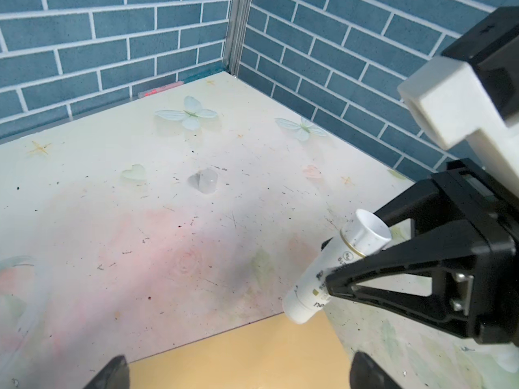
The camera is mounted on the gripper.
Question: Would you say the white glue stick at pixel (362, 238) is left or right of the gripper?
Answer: right

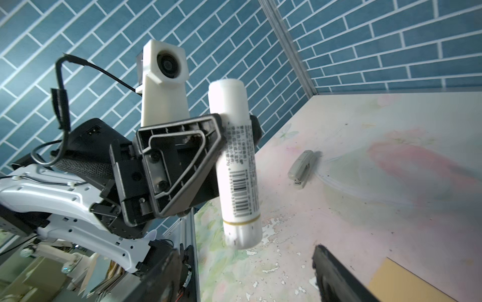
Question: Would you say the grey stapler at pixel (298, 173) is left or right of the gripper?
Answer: right

